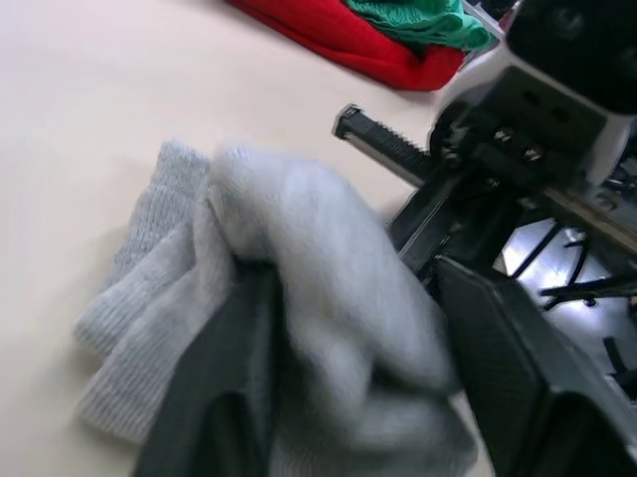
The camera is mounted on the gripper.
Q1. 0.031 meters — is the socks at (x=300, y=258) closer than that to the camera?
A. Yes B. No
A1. B

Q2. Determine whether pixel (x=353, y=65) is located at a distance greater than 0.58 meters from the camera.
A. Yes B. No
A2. B

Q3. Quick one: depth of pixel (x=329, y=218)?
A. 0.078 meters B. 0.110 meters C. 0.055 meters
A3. A

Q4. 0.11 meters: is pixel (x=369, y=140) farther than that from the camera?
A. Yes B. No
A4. A

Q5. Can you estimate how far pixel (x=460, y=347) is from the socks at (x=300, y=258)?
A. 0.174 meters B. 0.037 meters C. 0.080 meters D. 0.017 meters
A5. B

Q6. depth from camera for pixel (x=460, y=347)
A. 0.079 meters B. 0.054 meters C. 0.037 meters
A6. A

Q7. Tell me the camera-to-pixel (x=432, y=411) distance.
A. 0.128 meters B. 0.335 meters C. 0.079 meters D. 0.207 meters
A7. C

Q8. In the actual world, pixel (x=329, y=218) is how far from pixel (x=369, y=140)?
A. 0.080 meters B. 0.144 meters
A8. A

